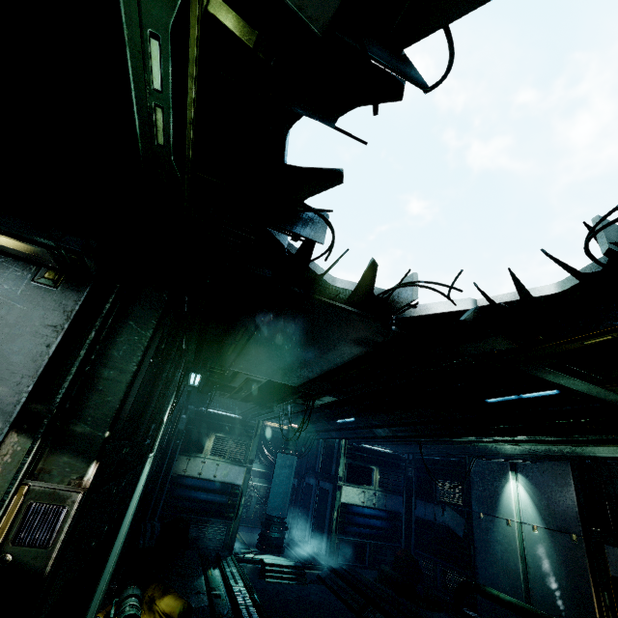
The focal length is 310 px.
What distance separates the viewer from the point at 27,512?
1565 millimetres

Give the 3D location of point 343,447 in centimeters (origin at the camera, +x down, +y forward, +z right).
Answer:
(594, 1324, 147)

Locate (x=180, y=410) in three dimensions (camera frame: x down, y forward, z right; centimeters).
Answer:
(365, 1106, -462)

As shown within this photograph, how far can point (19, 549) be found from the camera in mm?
1508

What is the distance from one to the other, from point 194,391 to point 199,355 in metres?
4.82

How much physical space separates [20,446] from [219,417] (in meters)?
11.1

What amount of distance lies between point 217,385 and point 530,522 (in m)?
9.63

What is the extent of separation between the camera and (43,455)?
167cm

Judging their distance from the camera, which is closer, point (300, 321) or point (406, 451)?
point (300, 321)

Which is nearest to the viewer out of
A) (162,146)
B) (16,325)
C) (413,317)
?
(162,146)

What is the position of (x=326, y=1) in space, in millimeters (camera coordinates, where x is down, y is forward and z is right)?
(-997, 1002, 58)

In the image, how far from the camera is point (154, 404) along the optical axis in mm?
3408

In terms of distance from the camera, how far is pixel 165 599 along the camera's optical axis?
5.89 metres

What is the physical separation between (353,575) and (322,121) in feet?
46.3

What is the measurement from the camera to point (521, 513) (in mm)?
9109

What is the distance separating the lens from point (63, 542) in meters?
1.57

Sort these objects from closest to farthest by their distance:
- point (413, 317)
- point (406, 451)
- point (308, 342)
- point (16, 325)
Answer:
point (16, 325)
point (413, 317)
point (308, 342)
point (406, 451)

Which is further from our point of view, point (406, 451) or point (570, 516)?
point (406, 451)

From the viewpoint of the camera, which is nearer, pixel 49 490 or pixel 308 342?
pixel 49 490

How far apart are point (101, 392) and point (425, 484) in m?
14.5

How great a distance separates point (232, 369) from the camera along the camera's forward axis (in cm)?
586

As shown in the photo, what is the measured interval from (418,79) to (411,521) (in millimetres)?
15455

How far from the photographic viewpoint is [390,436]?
1025 centimetres
